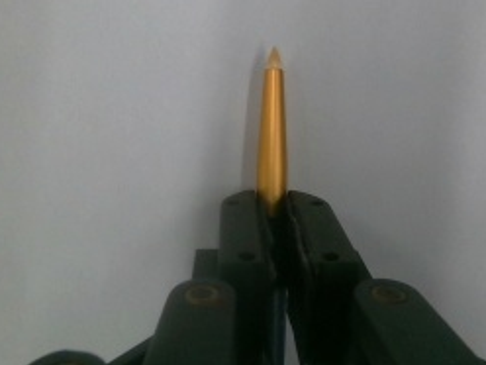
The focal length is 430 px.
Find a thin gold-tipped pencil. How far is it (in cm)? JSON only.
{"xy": [271, 132], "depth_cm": 10.5}
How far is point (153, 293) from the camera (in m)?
0.109
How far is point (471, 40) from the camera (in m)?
0.110
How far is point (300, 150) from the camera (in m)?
0.108
